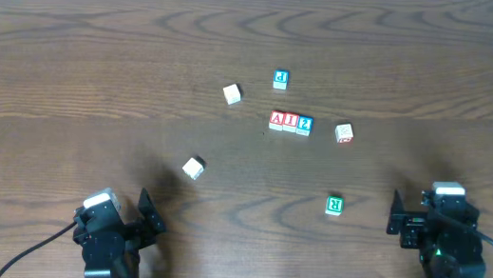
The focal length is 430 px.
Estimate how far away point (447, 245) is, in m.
0.583
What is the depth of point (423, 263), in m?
0.673
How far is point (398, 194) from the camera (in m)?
0.765
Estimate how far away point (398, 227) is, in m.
0.732
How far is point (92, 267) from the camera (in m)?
0.573
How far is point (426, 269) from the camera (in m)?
0.656
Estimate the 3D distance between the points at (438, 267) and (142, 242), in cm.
46.9
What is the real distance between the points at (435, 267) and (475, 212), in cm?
15.0
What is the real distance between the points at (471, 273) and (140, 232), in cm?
50.1
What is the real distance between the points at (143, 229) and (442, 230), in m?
0.461
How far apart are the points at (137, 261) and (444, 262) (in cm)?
45.7
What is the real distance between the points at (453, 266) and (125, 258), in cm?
44.6
